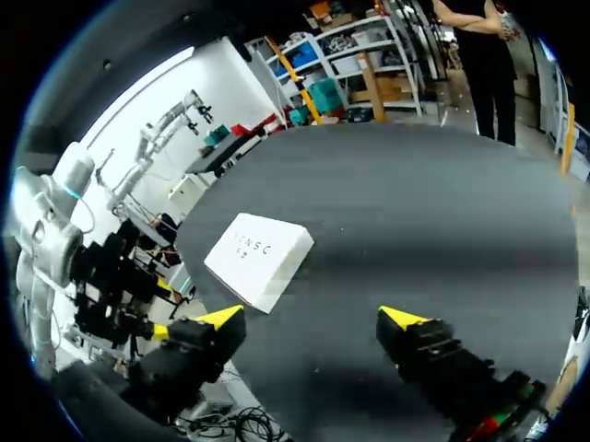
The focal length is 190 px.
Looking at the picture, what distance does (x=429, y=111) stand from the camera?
1717 mm

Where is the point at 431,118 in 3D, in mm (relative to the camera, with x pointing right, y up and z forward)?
(1503, 1436, 1666)

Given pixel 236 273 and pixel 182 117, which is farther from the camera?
pixel 182 117

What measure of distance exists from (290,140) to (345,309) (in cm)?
68.7

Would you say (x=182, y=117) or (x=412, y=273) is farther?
(x=182, y=117)

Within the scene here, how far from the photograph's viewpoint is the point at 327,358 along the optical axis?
206mm

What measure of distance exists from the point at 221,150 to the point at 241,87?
2.44m

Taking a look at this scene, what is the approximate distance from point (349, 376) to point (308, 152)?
579 millimetres

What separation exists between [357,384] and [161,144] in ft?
8.50

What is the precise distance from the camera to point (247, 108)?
9.336 ft

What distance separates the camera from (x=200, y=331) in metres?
0.06

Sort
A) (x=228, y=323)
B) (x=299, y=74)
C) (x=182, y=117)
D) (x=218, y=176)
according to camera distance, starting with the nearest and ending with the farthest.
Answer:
(x=228, y=323), (x=218, y=176), (x=182, y=117), (x=299, y=74)

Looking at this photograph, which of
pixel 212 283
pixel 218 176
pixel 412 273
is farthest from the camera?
pixel 218 176

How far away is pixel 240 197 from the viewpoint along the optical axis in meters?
0.58

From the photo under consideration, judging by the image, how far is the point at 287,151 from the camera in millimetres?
645

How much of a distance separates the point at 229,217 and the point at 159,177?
2.88 meters

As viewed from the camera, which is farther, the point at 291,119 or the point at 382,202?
the point at 291,119

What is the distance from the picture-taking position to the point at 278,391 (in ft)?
0.65

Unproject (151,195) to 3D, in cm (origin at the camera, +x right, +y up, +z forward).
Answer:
(-249.9, 64.7, 227.8)

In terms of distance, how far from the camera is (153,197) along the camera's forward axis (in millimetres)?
2308

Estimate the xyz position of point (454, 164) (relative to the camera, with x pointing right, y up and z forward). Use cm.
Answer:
(29.3, 14.5, 28.8)

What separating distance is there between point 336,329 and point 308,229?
19.0 centimetres

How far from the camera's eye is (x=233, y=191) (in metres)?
0.65
